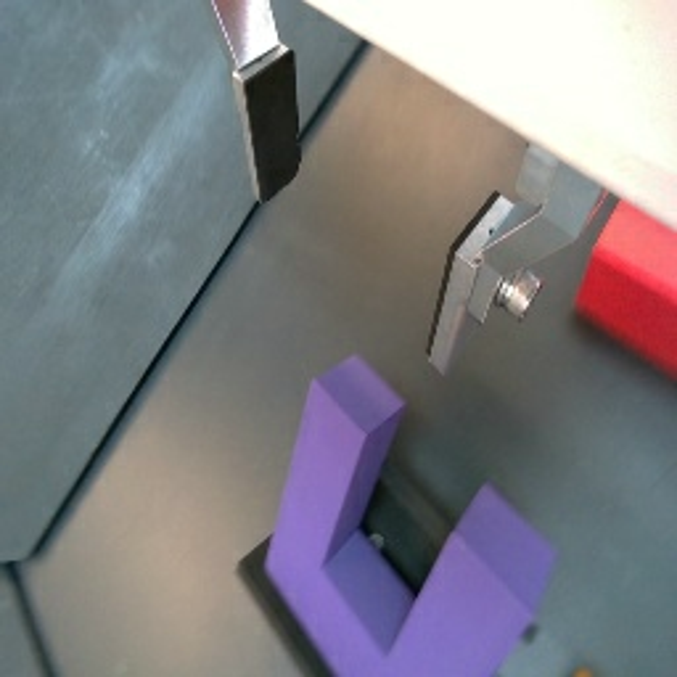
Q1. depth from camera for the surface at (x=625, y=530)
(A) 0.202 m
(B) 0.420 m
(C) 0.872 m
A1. (A)

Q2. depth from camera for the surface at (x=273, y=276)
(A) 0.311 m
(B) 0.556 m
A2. (A)

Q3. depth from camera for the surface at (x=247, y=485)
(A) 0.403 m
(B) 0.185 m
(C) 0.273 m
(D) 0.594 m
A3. (C)

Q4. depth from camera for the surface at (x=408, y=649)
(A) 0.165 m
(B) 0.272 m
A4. (A)

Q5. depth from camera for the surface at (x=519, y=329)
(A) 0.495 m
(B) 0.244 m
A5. (B)

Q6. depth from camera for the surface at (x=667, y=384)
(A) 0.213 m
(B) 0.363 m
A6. (A)

